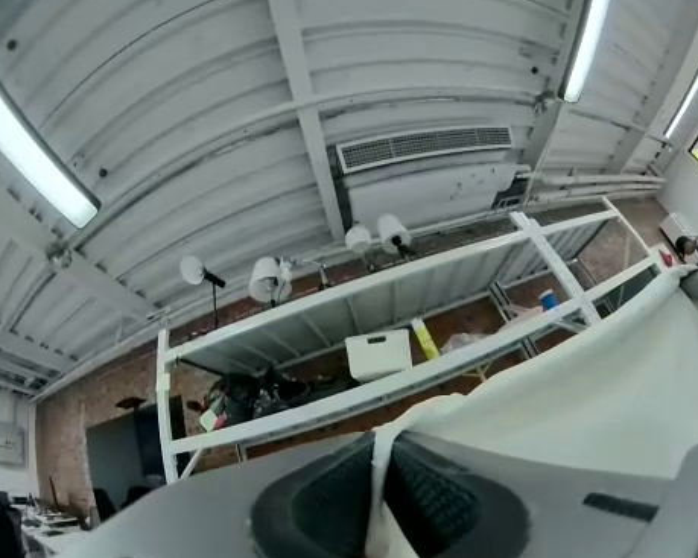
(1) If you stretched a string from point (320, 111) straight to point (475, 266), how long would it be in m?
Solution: 1.25
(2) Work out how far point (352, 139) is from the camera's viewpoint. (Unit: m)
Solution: 1.45
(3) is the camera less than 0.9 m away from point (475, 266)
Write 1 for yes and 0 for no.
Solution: 0
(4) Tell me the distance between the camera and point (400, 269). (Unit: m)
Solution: 0.94
